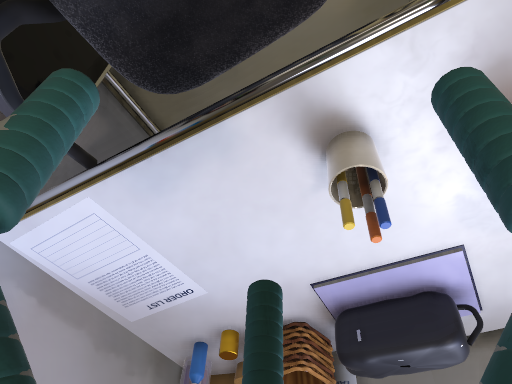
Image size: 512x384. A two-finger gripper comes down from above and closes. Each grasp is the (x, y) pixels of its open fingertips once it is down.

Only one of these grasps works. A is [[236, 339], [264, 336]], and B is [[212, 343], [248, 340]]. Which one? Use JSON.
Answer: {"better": "B", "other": "finger_hits_object"}

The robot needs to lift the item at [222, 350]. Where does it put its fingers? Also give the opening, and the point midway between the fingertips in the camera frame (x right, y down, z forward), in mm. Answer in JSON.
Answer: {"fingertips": [[215, 340], [244, 343]], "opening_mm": 61, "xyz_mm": [-55, 319, 890]}

